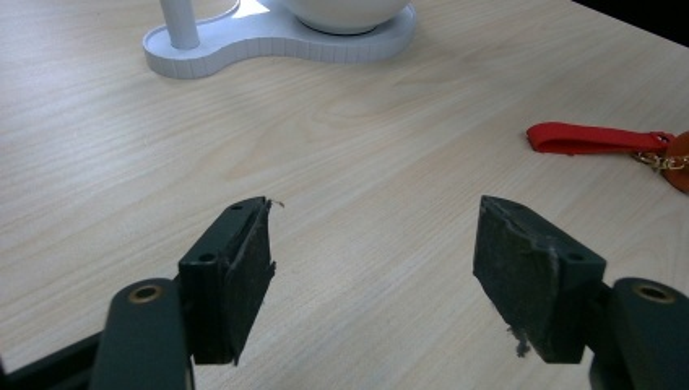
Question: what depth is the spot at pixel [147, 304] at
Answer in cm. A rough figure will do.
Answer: 6cm

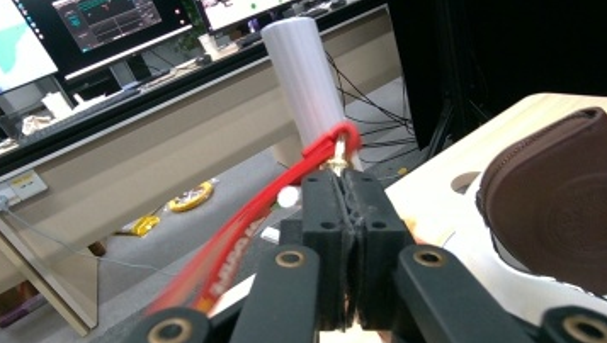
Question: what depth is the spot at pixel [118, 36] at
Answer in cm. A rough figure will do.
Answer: 163cm

